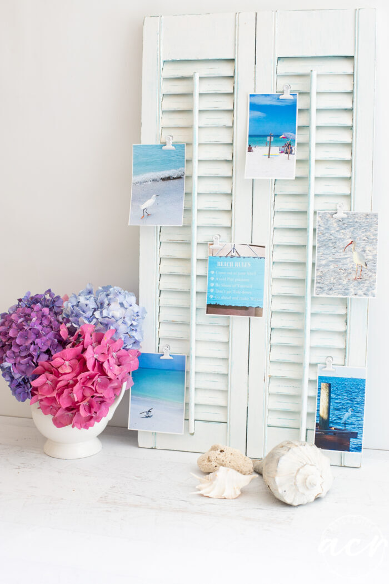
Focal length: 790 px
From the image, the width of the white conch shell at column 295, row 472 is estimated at 0.10 metres.
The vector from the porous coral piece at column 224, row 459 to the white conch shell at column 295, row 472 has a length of 0.15 metres.
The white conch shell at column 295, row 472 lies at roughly 1.26 metres from the camera.
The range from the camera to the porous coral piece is 1.37 metres.
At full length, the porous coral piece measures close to 0.09 metres.
